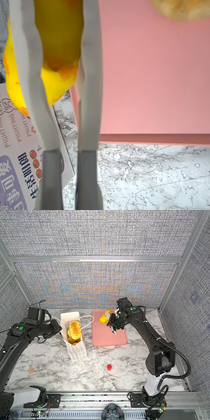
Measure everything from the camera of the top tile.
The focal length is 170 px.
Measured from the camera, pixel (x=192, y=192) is 0.267 meters away.
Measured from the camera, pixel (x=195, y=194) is 0.266 meters away.
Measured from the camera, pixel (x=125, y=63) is 0.266 meters away.
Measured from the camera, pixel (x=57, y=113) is 0.342 meters away.
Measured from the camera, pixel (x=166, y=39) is 0.241 meters away.
